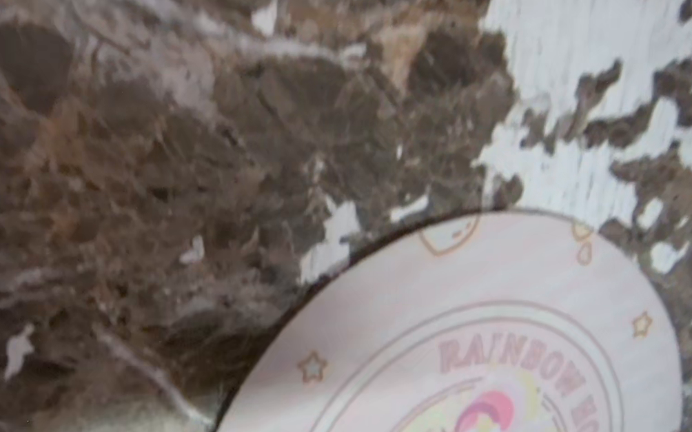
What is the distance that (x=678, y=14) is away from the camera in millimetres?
158

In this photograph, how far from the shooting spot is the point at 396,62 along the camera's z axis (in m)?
0.123

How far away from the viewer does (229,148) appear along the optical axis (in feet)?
0.353

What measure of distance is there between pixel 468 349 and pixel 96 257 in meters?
0.110

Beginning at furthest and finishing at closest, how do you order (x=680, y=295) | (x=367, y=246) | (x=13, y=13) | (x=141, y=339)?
1. (x=680, y=295)
2. (x=367, y=246)
3. (x=141, y=339)
4. (x=13, y=13)

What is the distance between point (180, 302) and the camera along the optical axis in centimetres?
10.8

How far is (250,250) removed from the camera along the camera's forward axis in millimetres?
114

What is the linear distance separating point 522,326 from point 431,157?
61 millimetres

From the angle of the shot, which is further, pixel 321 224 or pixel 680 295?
pixel 680 295

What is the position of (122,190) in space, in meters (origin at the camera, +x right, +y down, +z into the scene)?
(-0.051, -0.006, 0.098)

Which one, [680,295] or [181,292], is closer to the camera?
[181,292]

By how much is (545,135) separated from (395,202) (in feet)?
0.156

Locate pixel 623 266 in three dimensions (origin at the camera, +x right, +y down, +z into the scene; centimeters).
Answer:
(8.4, 1.6, 16.7)

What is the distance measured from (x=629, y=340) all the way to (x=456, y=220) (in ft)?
0.266

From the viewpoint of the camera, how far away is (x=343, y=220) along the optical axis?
124 mm

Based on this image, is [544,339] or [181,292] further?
[544,339]

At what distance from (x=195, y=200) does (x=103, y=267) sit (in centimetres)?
2.6

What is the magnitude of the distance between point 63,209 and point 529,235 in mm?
127

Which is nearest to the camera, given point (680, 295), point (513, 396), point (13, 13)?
point (13, 13)

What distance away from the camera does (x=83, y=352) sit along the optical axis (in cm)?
9.9

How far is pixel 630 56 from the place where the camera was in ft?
0.504

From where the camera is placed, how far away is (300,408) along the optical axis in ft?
0.416

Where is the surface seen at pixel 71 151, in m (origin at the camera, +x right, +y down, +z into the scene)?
(-0.060, -0.013, 0.092)
